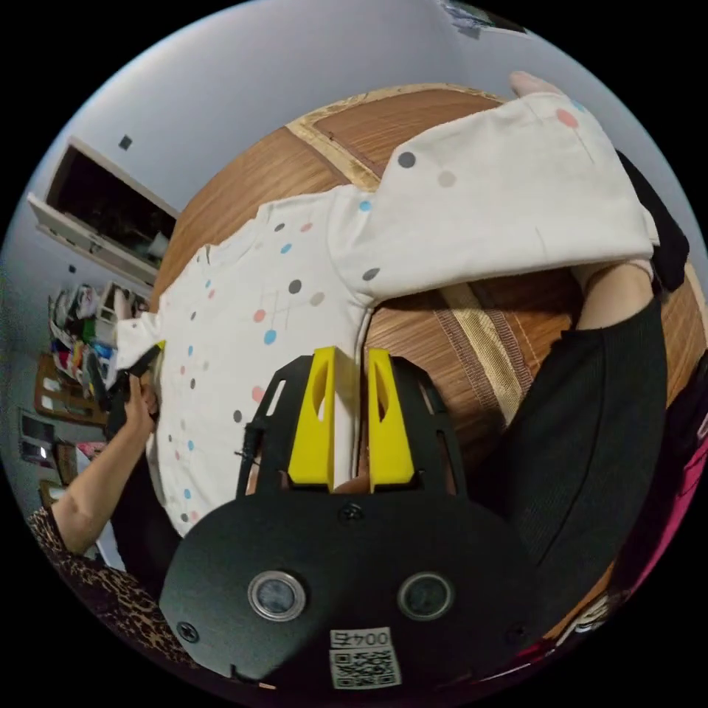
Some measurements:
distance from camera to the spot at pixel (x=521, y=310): 17.7cm.
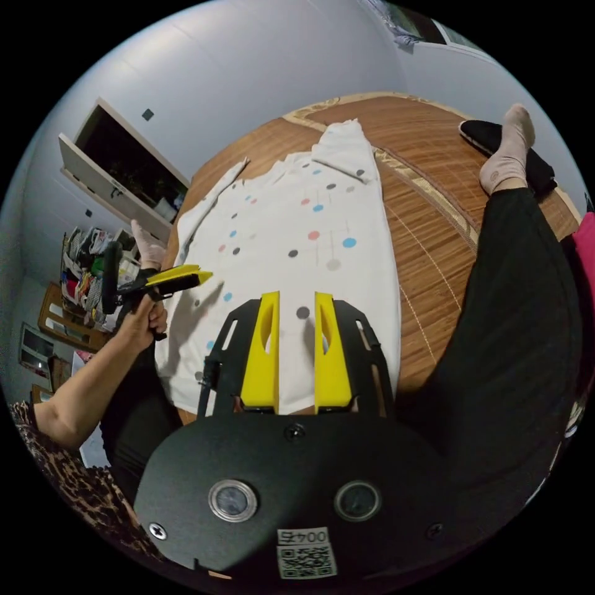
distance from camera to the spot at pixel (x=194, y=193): 75.5cm.
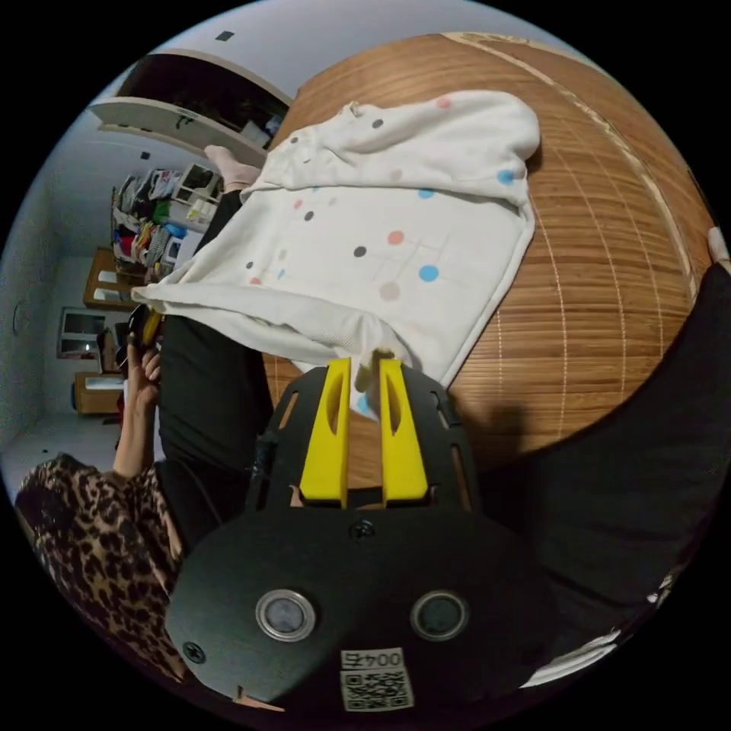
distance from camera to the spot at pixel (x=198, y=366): 30.0cm.
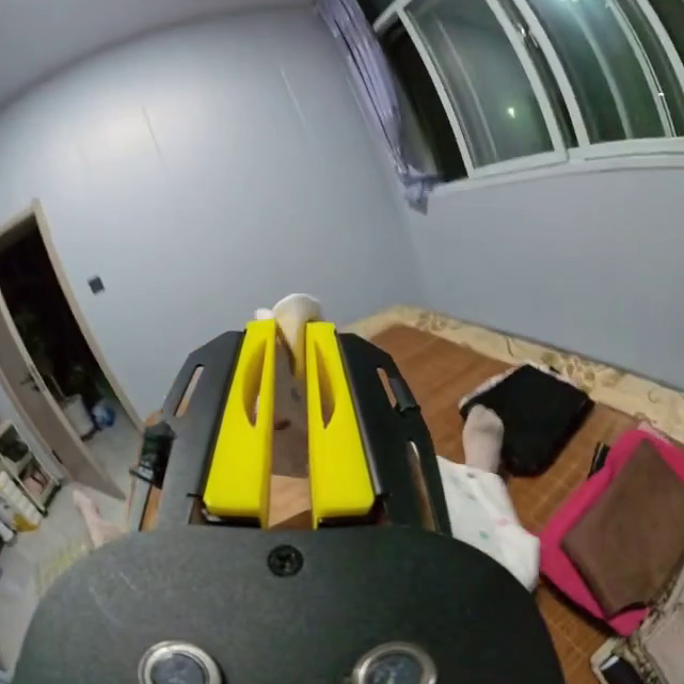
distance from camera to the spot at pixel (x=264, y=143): 192.9cm.
